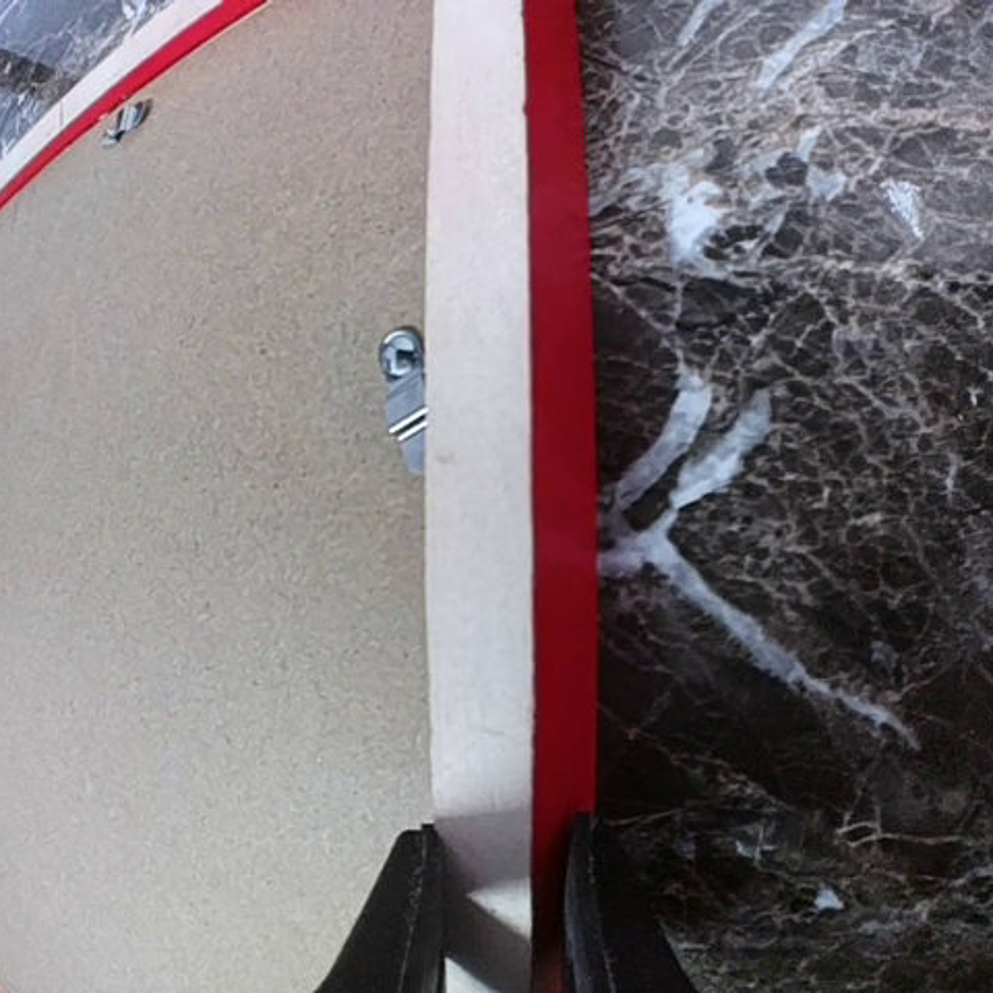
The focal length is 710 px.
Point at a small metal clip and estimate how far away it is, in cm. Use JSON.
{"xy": [404, 350], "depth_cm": 10.5}
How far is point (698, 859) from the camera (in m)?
0.09
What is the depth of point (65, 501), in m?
0.16
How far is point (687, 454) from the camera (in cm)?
9.4
